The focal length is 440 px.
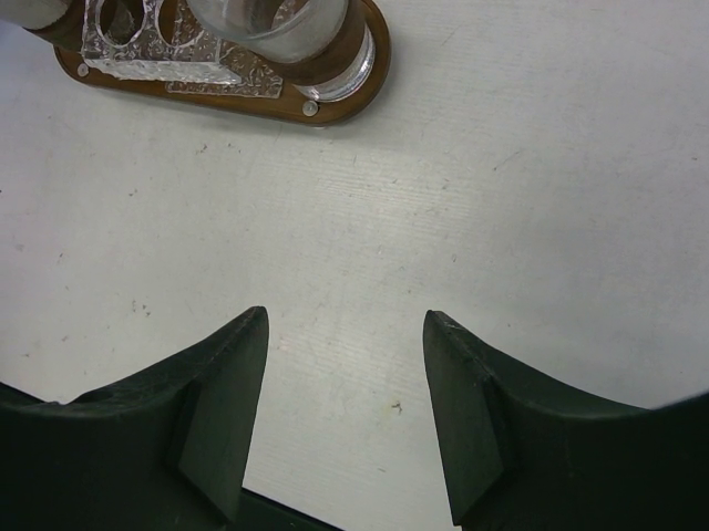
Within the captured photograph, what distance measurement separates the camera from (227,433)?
103 mm

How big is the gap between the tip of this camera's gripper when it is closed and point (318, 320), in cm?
19.2

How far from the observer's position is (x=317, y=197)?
1.112ft

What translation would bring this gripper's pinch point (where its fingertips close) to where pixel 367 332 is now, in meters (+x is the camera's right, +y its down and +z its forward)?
(0.014, 0.033, 0.178)

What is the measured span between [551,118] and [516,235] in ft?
0.267

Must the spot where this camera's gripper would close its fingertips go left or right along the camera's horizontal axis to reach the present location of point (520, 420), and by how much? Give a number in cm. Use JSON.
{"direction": "right", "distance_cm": 2.9}

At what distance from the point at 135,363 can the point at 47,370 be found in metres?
0.106

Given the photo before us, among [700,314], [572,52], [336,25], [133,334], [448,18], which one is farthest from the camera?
[133,334]

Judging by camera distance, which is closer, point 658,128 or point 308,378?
point 658,128

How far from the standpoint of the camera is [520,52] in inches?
11.73

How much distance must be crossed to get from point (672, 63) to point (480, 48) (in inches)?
4.72

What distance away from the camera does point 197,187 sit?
14.55 inches

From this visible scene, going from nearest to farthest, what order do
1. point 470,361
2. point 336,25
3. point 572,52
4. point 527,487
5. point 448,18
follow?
point 527,487, point 470,361, point 336,25, point 572,52, point 448,18

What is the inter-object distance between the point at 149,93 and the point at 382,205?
215mm

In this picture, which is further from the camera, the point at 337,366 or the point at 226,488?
the point at 337,366

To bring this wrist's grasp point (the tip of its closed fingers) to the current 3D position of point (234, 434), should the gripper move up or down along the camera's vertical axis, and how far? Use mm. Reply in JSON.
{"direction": "down", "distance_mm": 24}

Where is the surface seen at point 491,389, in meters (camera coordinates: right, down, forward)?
(0.026, 0.023, 0.081)

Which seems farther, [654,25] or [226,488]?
[654,25]

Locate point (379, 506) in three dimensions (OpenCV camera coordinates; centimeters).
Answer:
(2.0, 18.2, 32.5)

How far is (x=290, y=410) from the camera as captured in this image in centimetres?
34.5

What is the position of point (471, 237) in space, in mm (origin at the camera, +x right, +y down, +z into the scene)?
(84, -19, 307)

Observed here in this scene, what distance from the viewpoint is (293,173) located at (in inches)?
13.57

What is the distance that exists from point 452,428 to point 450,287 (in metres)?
0.209

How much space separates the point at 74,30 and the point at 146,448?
346mm

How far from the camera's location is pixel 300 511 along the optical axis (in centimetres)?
34.3

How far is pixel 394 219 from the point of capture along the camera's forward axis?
322 millimetres

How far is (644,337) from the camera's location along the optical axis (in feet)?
0.907
